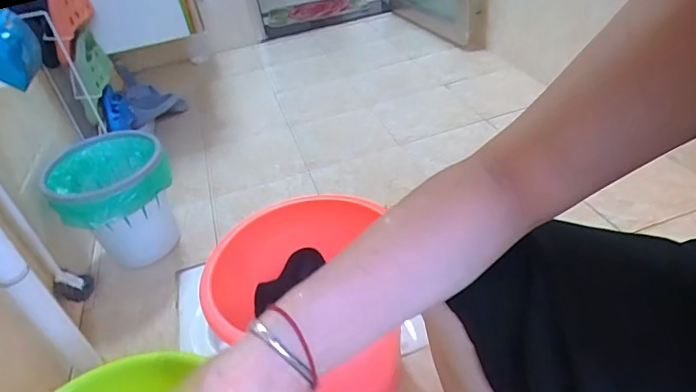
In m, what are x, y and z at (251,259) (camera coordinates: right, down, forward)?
(-0.168, 0.111, 0.805)

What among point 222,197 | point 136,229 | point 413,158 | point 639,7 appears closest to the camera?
point 639,7

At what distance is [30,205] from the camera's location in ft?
3.28

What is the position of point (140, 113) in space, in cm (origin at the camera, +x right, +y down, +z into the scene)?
(-71.1, -28.2, 158.7)

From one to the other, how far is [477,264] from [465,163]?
0.08 m

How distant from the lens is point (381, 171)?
136.2 centimetres

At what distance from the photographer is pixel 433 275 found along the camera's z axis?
31.1cm

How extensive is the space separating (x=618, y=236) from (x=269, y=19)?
7.238 feet

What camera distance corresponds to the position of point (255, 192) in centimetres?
133.8

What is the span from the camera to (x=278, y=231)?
81.6 centimetres

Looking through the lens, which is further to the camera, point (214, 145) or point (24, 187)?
point (214, 145)

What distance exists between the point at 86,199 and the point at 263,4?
1.55 metres

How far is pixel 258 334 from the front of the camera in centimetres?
25.8

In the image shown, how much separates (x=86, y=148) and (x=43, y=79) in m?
0.26

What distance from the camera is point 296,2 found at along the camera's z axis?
8.157ft

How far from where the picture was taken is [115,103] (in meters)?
1.41

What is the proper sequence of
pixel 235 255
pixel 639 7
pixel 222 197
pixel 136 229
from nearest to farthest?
pixel 639 7
pixel 235 255
pixel 136 229
pixel 222 197

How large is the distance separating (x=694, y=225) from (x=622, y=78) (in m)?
1.07

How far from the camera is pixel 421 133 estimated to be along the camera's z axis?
1.49m

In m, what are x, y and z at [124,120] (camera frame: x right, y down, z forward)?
(-0.682, -0.231, 1.415)

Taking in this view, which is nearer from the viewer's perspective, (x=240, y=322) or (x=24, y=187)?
(x=240, y=322)

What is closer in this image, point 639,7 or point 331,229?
point 639,7

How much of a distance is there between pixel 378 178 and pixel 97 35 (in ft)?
3.89
